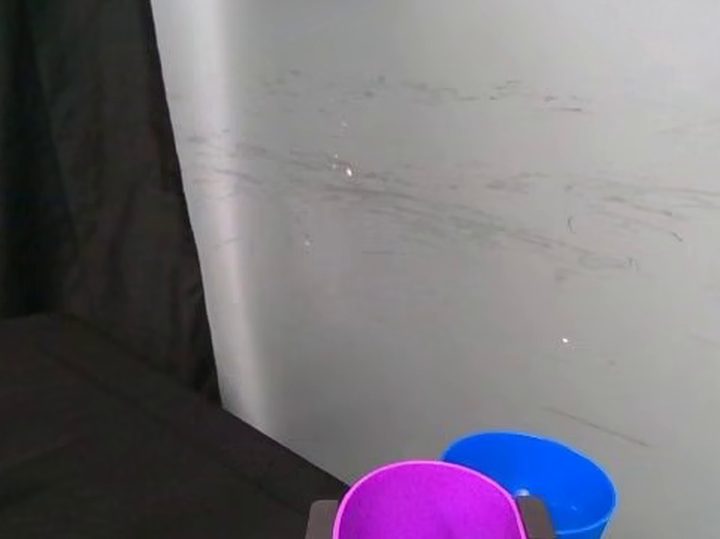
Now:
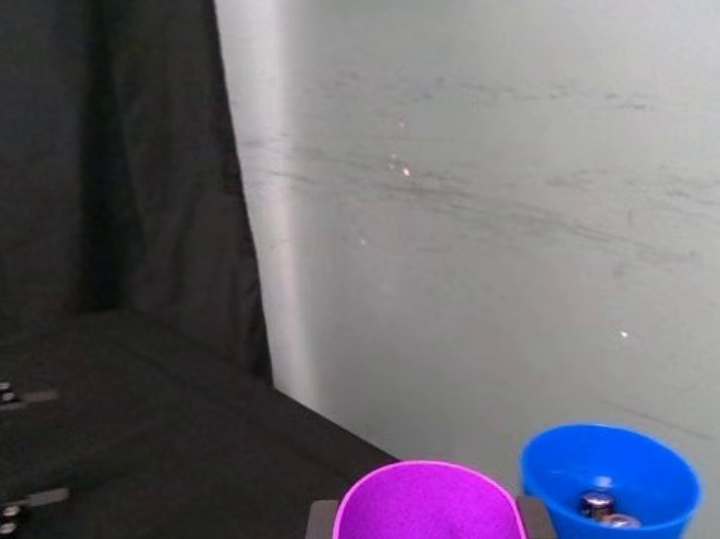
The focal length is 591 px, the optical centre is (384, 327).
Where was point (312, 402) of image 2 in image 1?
[259, 408]
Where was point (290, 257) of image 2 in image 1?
[235, 258]
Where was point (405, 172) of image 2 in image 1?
[348, 172]
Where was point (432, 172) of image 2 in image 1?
[375, 173]
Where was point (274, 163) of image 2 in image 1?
[216, 160]
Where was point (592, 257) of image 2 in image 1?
[533, 262]
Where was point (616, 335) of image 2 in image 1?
[558, 341]
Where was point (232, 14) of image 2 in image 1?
[171, 4]
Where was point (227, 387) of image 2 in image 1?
[155, 396]
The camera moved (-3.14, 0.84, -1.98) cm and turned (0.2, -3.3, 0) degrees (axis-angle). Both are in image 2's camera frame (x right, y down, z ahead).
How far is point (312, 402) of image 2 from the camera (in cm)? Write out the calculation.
Same point in image 1: (259, 408)
Lens distortion: small
Without the rotation = (259, 408) rotated by (-0.2, 3.3, 0) degrees = (294, 409)
Disparity in x = 294 - 312 = -18 px
Pixels from centre = 294 - 384 = -90 px
Depth = (focal length * move right - pixels from centre * move ahead) / disparity = (591 * (-3.14) - (-90) * (-1.98)) / (-18) = (-1855.74 - 178.2) / (-18) = -2033.94 / (-18) = 113.0 cm
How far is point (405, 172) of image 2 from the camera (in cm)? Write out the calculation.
Same point in image 1: (348, 172)
Lens distortion: small
Without the rotation = (348, 172) rotated by (-0.2, 3.3, 0) degrees = (382, 174)
Disparity in x = 382 - 405 = -23 px
Pixels from centre = 382 - 384 = -2 px
Depth = (focal length * move right - pixels from centre * move ahead) / disparity = (591 * (-3.14) - (-2) * (-1.98)) / (-23) = (-1855.74 - 3.96) / (-23) = -1859.7 / (-23) = 80.9 cm
